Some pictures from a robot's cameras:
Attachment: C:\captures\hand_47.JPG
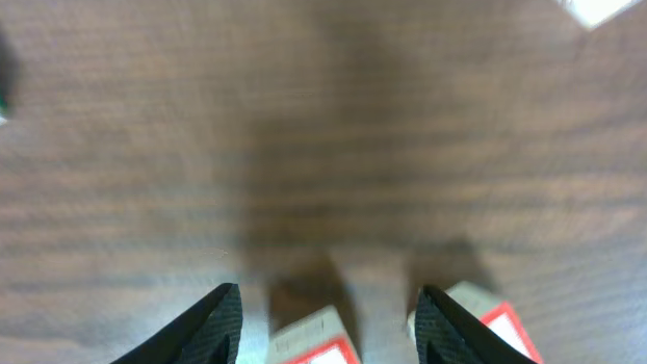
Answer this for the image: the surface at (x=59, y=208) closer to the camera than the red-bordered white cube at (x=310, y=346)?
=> no
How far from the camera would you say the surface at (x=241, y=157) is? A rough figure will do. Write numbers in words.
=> fourteen centimetres
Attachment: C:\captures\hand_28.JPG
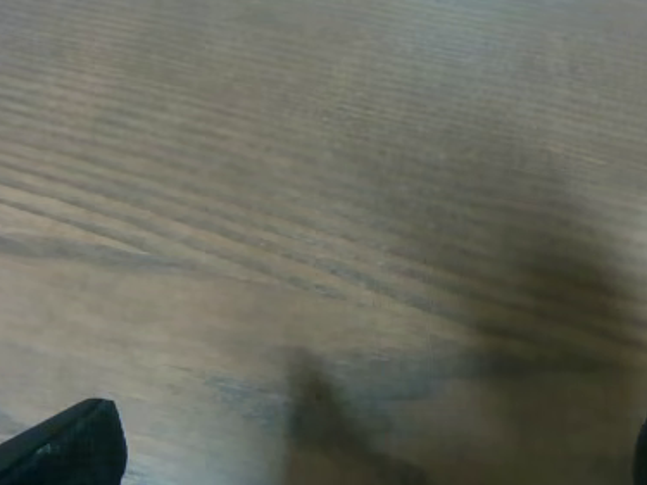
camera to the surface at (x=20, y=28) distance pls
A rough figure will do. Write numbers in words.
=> twenty-six centimetres
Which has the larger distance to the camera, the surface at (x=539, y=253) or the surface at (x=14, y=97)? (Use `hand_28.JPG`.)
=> the surface at (x=14, y=97)
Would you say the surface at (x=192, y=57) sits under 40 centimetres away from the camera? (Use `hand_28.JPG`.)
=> yes
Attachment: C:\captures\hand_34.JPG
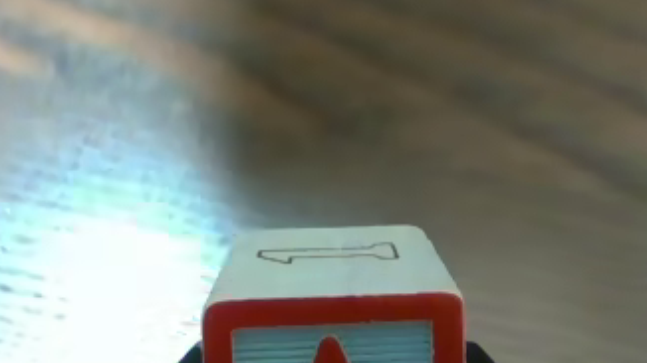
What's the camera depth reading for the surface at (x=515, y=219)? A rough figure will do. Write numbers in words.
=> sixteen centimetres
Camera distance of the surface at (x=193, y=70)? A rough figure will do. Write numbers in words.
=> fourteen centimetres
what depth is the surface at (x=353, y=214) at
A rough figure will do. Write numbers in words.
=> fifteen centimetres
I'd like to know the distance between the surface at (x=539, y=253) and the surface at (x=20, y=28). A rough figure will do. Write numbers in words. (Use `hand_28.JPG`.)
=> twenty-five centimetres
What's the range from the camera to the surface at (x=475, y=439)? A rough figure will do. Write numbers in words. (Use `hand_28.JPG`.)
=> seventeen centimetres
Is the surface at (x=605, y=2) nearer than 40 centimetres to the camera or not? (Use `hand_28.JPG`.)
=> yes
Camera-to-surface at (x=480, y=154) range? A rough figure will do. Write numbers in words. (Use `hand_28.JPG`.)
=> twenty-one centimetres
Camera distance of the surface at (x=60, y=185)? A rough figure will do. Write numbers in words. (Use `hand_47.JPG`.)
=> thirteen centimetres
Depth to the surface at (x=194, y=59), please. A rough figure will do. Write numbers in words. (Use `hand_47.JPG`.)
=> fourteen centimetres
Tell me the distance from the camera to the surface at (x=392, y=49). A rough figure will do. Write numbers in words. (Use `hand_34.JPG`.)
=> fifteen centimetres
